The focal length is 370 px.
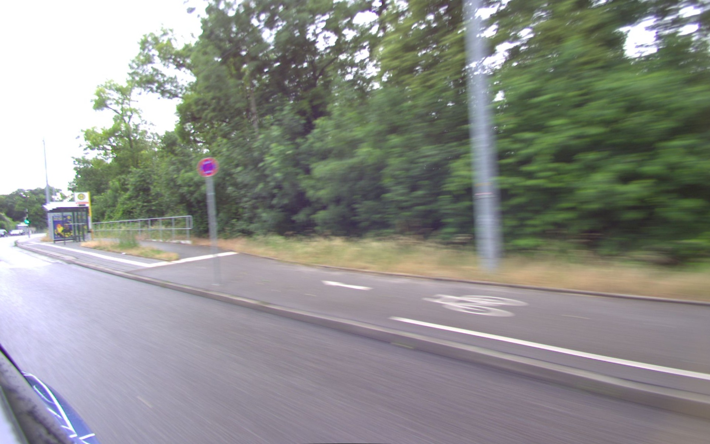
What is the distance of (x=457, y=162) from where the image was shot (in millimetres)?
9882

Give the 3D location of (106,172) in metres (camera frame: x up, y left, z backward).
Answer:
(6.38, 33.47, -50.85)

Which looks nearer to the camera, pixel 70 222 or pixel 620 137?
pixel 620 137

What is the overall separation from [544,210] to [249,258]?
9122 mm

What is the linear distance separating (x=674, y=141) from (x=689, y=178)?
73 centimetres

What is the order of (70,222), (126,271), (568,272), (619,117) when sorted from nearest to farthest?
(568,272) < (619,117) < (126,271) < (70,222)

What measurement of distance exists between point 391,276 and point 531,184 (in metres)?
3.56

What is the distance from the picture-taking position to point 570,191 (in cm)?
912

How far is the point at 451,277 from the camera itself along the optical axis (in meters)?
7.44

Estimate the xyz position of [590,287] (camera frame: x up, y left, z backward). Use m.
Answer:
(-1.06, -3.94, -6.03)

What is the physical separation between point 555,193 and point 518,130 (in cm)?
165

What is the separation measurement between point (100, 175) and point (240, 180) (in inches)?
1489

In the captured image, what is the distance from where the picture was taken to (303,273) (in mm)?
9101

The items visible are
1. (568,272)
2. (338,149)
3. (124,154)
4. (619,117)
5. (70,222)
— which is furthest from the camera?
(124,154)

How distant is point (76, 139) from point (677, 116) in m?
50.5

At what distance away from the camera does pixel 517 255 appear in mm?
8400

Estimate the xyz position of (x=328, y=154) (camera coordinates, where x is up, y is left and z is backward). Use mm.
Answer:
(2700, 856, -15410)

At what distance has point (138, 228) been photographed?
28666mm

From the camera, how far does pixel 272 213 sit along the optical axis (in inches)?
589

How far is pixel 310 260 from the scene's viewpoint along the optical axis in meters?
10.7

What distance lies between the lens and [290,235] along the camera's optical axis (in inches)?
691

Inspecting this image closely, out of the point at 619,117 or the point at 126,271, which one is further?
the point at 126,271

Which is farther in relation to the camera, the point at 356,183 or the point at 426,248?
the point at 356,183
